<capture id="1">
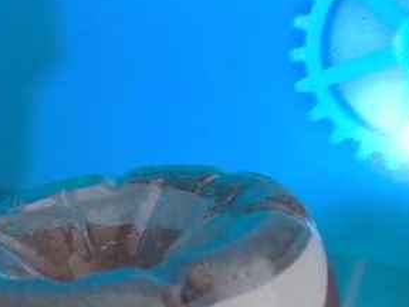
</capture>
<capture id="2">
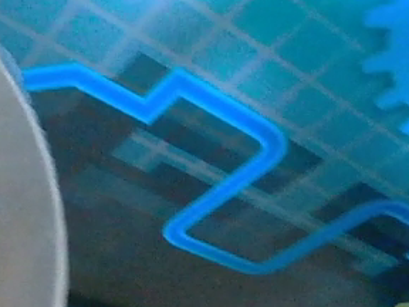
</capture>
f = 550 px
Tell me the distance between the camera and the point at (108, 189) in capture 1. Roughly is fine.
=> 86 millimeters
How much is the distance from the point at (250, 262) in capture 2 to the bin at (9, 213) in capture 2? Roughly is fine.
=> 347 millimeters
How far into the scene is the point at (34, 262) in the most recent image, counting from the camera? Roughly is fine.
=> 192 millimeters
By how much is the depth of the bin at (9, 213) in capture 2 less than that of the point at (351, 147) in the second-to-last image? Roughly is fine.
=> 85 millimeters
